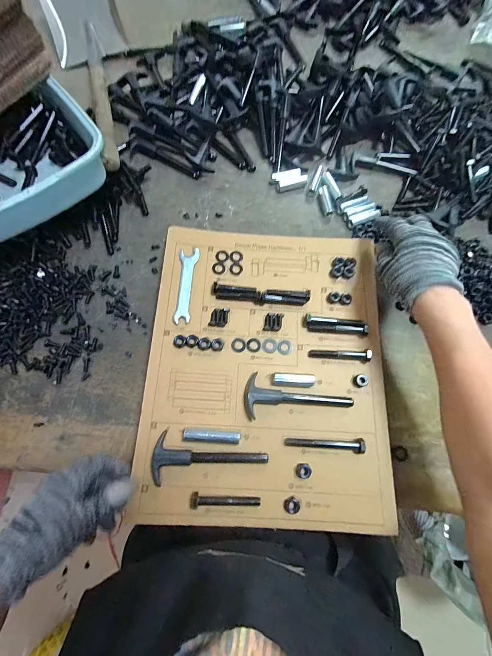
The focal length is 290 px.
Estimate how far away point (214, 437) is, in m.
0.329
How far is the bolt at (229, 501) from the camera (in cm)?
31.6
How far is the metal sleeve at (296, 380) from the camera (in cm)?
36.1
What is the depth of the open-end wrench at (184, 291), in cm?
39.3
